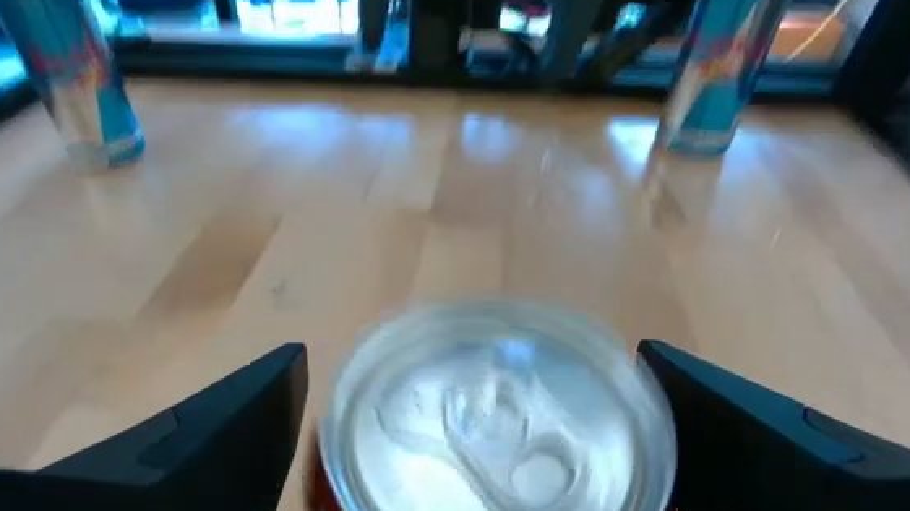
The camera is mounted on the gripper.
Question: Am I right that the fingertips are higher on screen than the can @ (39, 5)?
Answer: No.

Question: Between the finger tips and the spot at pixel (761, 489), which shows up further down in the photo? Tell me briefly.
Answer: In the photo, the spot at pixel (761, 489) appears further down.

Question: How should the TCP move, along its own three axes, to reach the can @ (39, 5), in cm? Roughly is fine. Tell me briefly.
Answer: 24 centimeters left, 10 centimeters up and 25 centimeters forward in the hand's frame.

